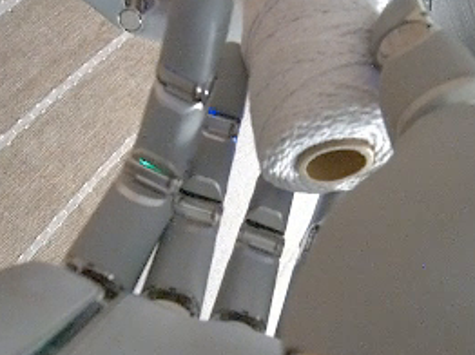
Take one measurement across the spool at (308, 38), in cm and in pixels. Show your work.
Physical size ≈ 4.1 cm
Endpoints: (242, 38), (376, 38)
Apparent size = 376 − 242 = 134 px
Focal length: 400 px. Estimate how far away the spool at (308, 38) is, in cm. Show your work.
Depth = focal length × physical size ÷ apparent size = 400 × 4.1 ÷ 134 = 12.2 cm
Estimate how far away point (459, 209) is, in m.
0.06
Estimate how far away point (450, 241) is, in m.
0.06
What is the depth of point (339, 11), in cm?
11.5
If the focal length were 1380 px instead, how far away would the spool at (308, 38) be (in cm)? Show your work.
Depth = focal length × physical size ÷ apparent size = 1380 × 4.1 ÷ 134 = 42.2 cm
